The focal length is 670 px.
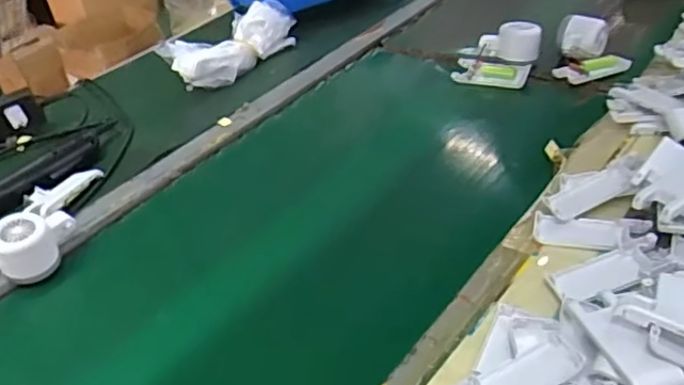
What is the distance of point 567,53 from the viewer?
91.4 cm

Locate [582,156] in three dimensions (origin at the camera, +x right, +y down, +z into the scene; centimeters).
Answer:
(26.8, -4.0, 75.2)

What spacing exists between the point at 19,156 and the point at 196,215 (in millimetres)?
314

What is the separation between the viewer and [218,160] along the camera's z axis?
0.86 metres

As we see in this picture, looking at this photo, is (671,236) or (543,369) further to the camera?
(671,236)

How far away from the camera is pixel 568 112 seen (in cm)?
85.0

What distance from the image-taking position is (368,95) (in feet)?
3.16

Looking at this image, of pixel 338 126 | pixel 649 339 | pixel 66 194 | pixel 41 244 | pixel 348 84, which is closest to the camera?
pixel 649 339

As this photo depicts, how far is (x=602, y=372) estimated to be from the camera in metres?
0.50

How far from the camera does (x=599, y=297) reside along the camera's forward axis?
553 millimetres

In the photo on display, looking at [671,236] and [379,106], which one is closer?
[671,236]

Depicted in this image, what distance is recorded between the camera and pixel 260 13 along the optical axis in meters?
1.06

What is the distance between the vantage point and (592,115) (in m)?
0.83

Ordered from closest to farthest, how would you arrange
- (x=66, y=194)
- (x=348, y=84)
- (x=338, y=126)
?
(x=66, y=194) → (x=338, y=126) → (x=348, y=84)

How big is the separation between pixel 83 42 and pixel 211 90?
1.94 meters

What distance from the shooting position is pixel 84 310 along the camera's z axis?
69.1 cm

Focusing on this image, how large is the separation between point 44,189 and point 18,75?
1924mm

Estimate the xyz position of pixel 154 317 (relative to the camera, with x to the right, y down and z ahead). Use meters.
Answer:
(-0.187, 0.124, 0.672)

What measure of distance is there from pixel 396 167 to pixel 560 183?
19.2 centimetres

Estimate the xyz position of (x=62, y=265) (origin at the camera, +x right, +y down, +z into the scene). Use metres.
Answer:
(-0.309, 0.080, 0.745)

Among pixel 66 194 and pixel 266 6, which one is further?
pixel 266 6

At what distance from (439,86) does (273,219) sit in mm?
349

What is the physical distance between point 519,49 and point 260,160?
0.39 m
